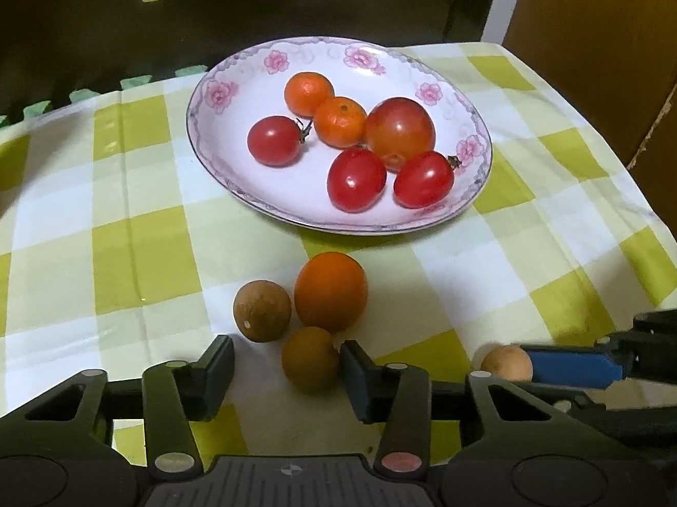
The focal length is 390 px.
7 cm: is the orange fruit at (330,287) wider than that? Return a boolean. false
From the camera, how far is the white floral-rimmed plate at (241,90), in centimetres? 23.5 cm or so.
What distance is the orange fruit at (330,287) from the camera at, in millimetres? 158 mm or so.
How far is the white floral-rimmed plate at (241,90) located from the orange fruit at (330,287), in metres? Close to 0.154 m.
